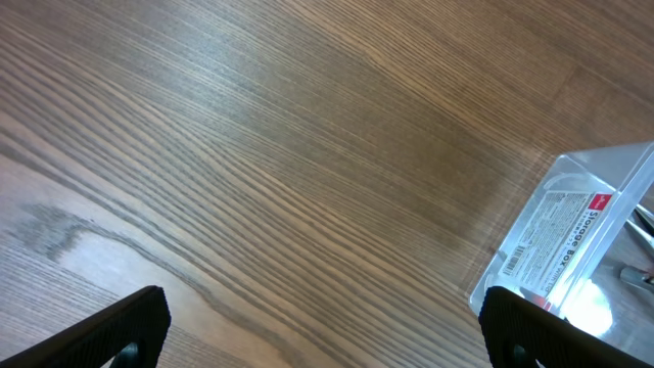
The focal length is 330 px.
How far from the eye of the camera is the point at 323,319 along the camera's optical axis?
0.286 meters

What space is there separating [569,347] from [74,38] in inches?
13.58

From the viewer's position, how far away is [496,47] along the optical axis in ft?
0.925

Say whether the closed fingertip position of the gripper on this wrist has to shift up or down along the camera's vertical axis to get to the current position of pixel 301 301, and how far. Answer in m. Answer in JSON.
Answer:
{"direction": "down", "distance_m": 0.065}

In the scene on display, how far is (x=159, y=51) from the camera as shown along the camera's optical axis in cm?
26.2

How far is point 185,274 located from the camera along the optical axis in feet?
0.900

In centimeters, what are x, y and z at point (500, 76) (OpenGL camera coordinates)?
(14.8, 9.4, -28.4)

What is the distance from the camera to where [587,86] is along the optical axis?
0.290 meters

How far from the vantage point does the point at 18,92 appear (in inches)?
10.08

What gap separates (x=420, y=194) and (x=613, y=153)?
5.36 inches

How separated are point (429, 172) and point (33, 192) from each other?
323 millimetres

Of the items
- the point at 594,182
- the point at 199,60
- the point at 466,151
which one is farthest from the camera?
the point at 466,151

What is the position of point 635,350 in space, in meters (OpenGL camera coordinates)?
(0.287, -0.154, -0.308)

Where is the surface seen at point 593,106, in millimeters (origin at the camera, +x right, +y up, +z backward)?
(236, 70, -292)

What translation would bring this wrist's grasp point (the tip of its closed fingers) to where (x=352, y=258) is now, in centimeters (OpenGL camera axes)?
(2.1, -2.9, -18.9)

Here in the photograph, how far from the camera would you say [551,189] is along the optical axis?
0.270 m

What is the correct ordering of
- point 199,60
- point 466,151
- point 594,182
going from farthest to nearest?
point 466,151 > point 199,60 > point 594,182

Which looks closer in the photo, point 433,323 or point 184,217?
point 184,217

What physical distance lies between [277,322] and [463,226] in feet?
0.594

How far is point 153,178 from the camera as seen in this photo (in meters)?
0.267

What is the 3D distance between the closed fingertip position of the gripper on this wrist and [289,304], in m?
0.202

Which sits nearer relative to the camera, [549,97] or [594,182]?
[594,182]

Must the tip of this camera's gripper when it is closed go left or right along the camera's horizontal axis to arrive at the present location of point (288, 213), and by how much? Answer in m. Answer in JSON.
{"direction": "left", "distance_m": 0.032}

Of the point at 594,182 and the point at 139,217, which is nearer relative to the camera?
the point at 594,182

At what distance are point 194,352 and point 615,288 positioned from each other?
0.382 meters

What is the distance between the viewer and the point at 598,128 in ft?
0.961

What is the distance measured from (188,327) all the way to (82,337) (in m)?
0.242
